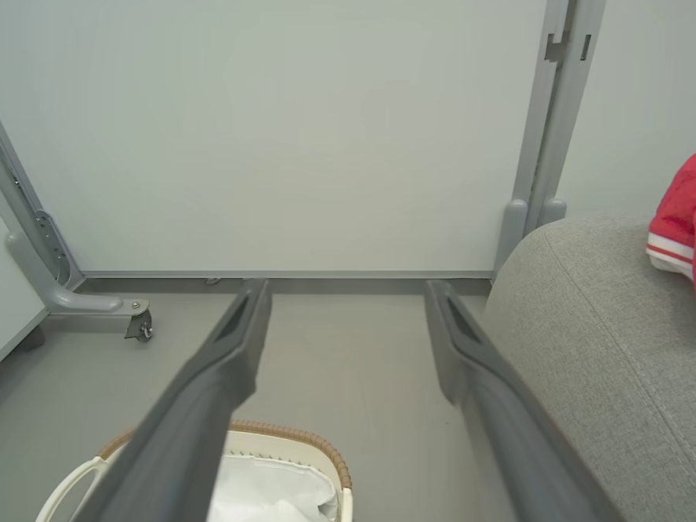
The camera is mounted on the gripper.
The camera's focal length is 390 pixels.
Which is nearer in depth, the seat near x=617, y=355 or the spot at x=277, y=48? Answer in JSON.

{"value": "seat near x=617, y=355"}

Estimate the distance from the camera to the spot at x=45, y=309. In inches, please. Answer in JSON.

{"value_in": 30}

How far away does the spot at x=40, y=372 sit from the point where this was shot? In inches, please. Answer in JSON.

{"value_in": 28}

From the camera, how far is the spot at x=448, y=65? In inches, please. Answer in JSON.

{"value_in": 23}

